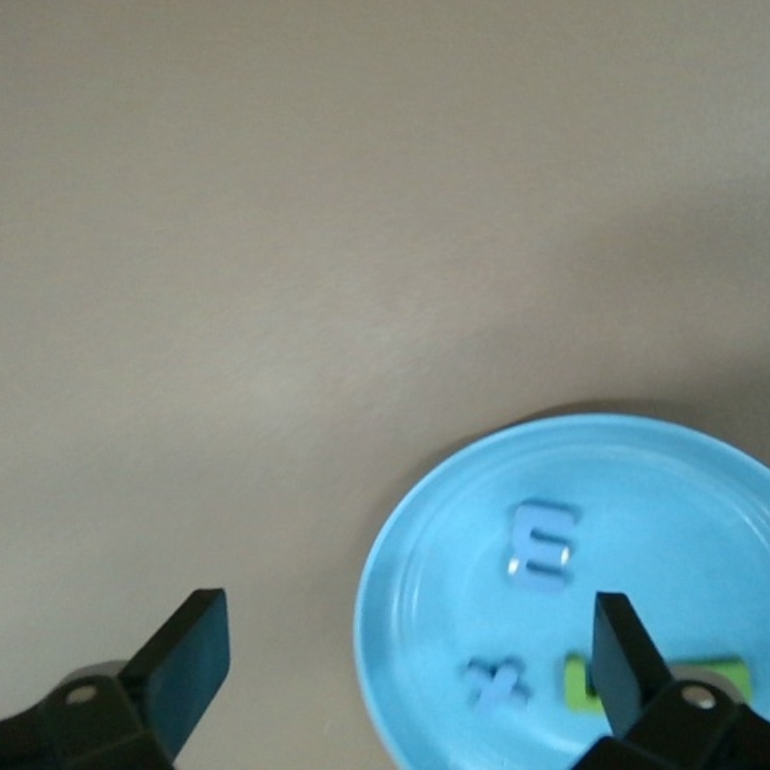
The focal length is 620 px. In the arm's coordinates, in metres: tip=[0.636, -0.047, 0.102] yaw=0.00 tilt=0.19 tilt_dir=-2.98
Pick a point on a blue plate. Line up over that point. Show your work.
Blue plate: at (730, 568)
Where the gripper would land: (468, 511)
Error right in the image ≈ 0.106 m
Error up in the image ≈ -0.021 m
Image right, in the arm's axes = (cos(yaw), sin(yaw)) = (cos(0.00), sin(0.00)) = (1.000, 0.000)
Image up, in the arm's axes = (-sin(yaw), cos(yaw)) = (0.000, 1.000)
Move = error right × image right + error up × image up = 0.106 × (1.000, 0.000) + (-0.021) × (0.000, 1.000) = (0.106, -0.021) m
Target = tip + move = (0.636, -0.047) + (0.106, -0.021) = (0.742, -0.068) m
Distance to move = √(0.106² + (-0.021)²) = 0.108 m
Lined up to begin with (within 0.02 m)? 0.108 ≥ 0.02, so no
